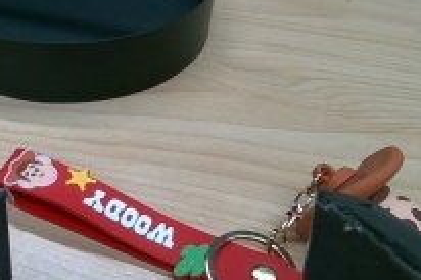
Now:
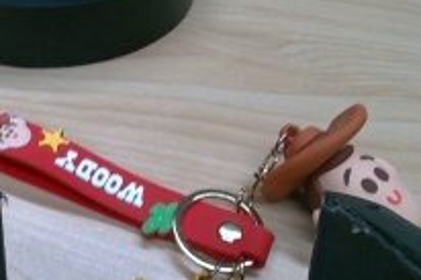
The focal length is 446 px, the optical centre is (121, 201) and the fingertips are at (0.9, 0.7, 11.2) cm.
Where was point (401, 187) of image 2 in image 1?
out of view
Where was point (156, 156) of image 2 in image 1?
[181, 194]
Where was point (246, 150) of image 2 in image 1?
[271, 188]
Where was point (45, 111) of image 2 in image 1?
[67, 147]
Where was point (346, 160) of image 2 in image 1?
[383, 201]
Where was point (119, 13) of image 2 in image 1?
[141, 50]
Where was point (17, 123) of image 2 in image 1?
[42, 162]
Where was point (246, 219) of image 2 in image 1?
[279, 262]
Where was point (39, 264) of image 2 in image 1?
out of view
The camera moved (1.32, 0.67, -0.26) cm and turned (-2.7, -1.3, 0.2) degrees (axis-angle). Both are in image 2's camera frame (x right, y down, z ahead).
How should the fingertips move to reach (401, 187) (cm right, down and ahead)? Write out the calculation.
Match in image 1: out of view, so can't triangulate
Estimated depth: about 13.2 cm
Right of the camera = (x - centre x) * depth / focal length = (401 - 121) * 13.2 / 446 = 8.3 cm
Down from the camera = (y - centre y) * depth / focal length = (187 - 201) * 13.2 / 446 = -0.4 cm
From the fingertips = (right, down, depth) - fingertips = (8.3, -0.4, 13.2) - (0.9, 0.7, 11.2) = (7.4, -1.1, 2.0) cm
If I closed now, would that point be between the fingertips? no
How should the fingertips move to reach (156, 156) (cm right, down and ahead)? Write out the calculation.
Match in image 1: (181, 194)
Lens distortion: small
Corrected for the turn = (181, 194) rotated by (2.7, 1.3, -0.2) degrees = (191, 173)
Disparity in x = 191 - 156 = 35 px
Pixels from centre = 191 - 121 = 70 px
Depth = (focal length * move right - pixels from centre * move ahead) / disparity = (446 * 1.32 - 70 * (-0.26)) / 35 = (588.72 - (-18.2)) / 35 = 606.92 / 35 = 17.3 cm
Right of the camera = (x - centre x) * depth / focal length = (156 - 121) * 17.3 / 446 = 1.4 cm
Down from the camera = (y - centre y) * depth / focal length = (156 - 201) * 17.3 / 446 = -1.7 cm
From the fingertips = (right, down, depth) - fingertips = (1.4, -1.7, 17.3) - (0.9, 0.7, 11.2) = (0.5, -2.4, 6.1) cm
If I closed now, would that point be between the fingertips? no
